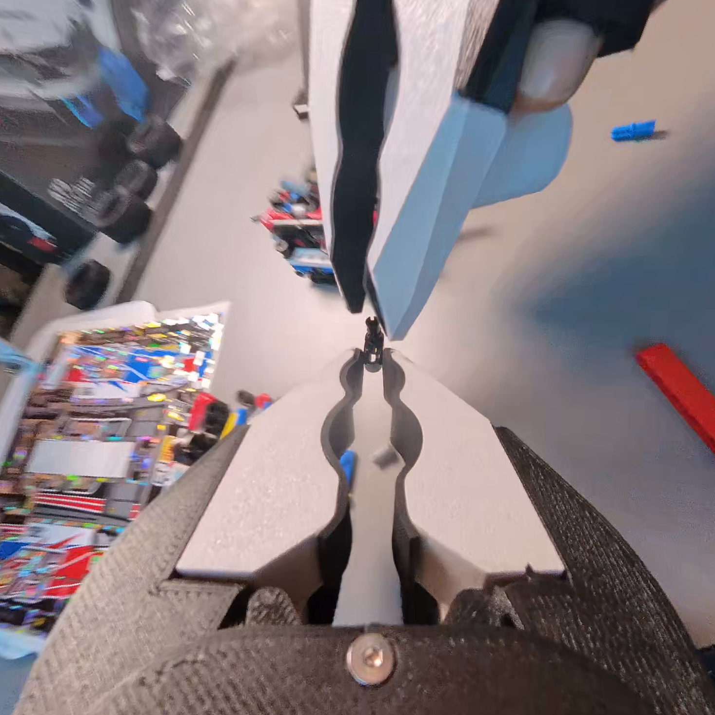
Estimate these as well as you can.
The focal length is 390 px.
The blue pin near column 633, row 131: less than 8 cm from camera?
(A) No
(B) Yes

A

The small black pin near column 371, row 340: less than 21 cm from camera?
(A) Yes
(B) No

A

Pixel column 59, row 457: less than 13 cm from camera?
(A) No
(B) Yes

A

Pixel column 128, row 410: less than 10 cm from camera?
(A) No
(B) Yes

A

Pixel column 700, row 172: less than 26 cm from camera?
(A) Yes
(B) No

A

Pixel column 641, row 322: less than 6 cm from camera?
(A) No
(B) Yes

A

